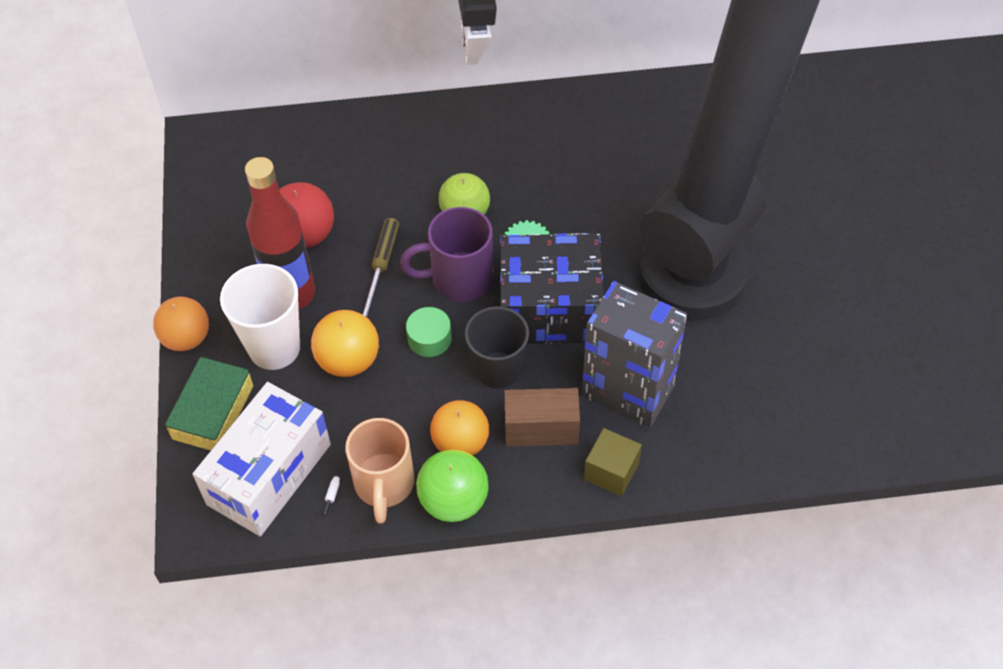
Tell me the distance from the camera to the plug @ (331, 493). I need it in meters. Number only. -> 1.47
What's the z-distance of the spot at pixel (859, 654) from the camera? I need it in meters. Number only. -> 2.24
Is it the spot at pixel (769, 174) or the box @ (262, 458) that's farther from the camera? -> spot at pixel (769, 174)
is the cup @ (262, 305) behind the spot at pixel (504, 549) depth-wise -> no
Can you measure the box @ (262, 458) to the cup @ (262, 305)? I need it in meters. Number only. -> 0.22
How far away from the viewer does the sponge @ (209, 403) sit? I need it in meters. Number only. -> 1.51
